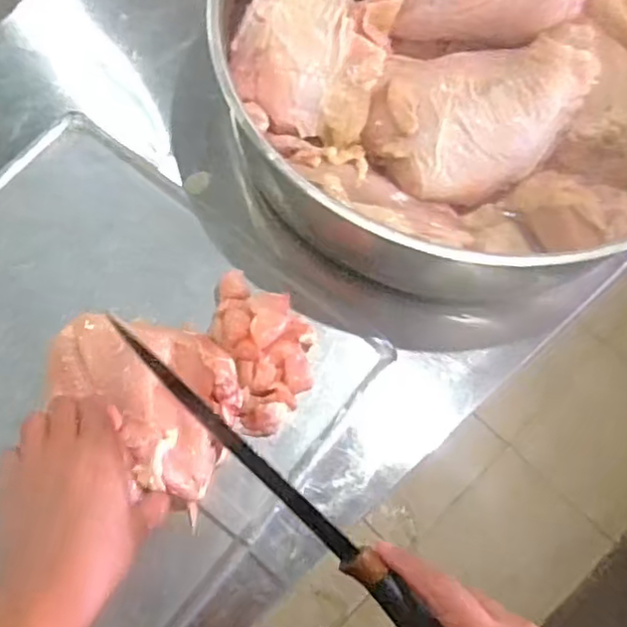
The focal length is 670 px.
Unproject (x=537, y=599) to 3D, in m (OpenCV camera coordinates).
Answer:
(0.398, 0.519, 1.203)

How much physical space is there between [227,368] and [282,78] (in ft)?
0.702

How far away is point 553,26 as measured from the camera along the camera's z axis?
1.670 feet

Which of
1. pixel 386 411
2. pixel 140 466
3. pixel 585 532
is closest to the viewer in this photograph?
pixel 140 466

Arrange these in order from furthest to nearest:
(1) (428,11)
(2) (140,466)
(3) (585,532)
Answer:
(3) (585,532) > (1) (428,11) > (2) (140,466)

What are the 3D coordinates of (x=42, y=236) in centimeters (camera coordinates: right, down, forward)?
(-20.9, -5.8, 49.8)

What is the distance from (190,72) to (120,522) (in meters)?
0.370

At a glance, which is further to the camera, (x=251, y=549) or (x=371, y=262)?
(x=371, y=262)

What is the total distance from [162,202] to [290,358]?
0.169 m

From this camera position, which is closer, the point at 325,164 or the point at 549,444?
the point at 325,164

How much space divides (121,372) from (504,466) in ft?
3.229

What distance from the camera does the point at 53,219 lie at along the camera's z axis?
503 mm

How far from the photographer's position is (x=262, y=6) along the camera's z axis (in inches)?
19.97

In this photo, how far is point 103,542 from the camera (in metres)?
0.341

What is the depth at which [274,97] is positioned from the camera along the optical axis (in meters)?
0.498

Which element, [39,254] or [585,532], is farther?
[585,532]

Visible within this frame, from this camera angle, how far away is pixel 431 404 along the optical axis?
1.559ft

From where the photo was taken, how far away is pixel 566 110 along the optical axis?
49.3cm

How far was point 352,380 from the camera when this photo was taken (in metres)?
0.472

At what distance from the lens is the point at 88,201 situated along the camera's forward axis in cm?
51.0

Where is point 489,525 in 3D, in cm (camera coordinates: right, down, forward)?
(32.4, 40.0, 125.3)

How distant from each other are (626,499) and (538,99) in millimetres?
1206

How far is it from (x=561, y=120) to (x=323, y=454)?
284mm
